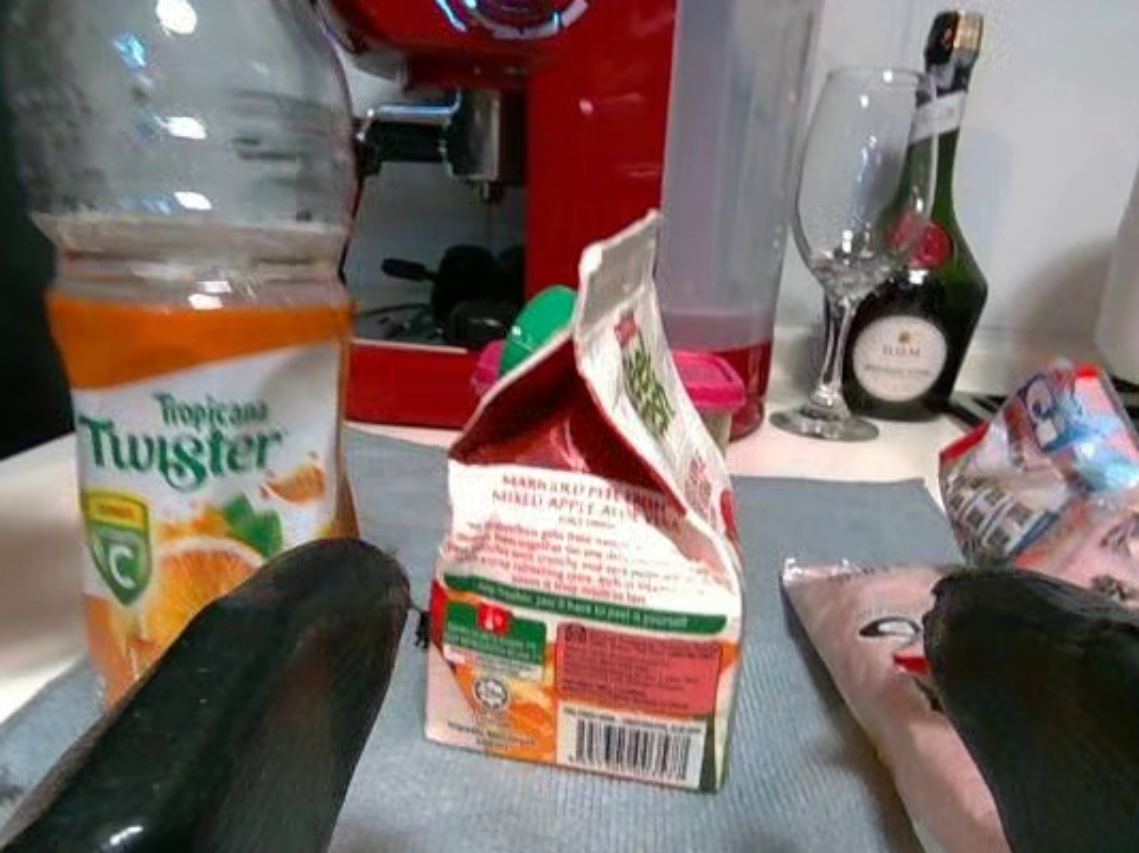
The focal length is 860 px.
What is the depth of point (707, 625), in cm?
16.9
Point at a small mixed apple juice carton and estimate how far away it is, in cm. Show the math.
Position in the image: (594, 564)
Endpoints: (567, 768), (639, 222)
Size in pixels = sqrt((639 - 567)**2 + (768 - 222)**2) = 551 px
Physical size ~ 11.6 cm
Distance from the camera = focal length * physical size / size in pixels = 860 * 11.6 / 551 = 18.1 cm
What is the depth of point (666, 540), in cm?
16.9
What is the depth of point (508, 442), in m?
0.17
